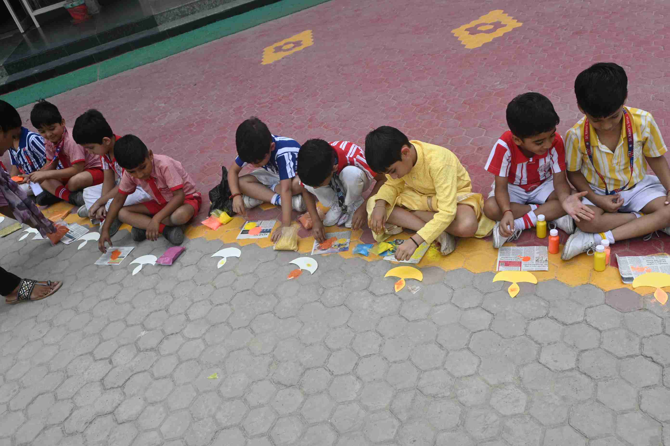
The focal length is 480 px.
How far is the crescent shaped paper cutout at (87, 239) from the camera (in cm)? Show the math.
Opposite edges: (78, 246), (99, 235)
True span ≈ 19.1 cm
Span in pixels = sqrt((99 - 78)^2 + (246 - 235)^2) = 24 px
Depth = focal length * true span / span in pixels = 480 * 19.1 / 24 = 382.0 cm
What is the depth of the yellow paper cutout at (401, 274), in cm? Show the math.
Opposite edges: (386, 272), (422, 276)
True span ≈ 20.5 cm
Span in pixels = sqrt((422 - 386)^2 + (276 - 272)^2) = 36 px
Depth = focal length * true span / span in pixels = 480 * 20.5 / 36 = 273.3 cm
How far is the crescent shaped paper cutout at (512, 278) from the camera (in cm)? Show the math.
Opposite edges: (493, 278), (537, 280)
True span ≈ 22.6 cm
Span in pixels = sqrt((537 - 493)^2 + (280 - 278)^2) = 44 px
Depth = focal length * true span / span in pixels = 480 * 22.6 / 44 = 246.5 cm
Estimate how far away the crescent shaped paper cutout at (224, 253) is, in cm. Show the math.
Opposite edges: (212, 255), (241, 253)
True span ≈ 19.5 cm
Span in pixels = sqrt((241 - 212)^2 + (255 - 253)^2) = 29 px
Depth = focal length * true span / span in pixels = 480 * 19.5 / 29 = 322.8 cm
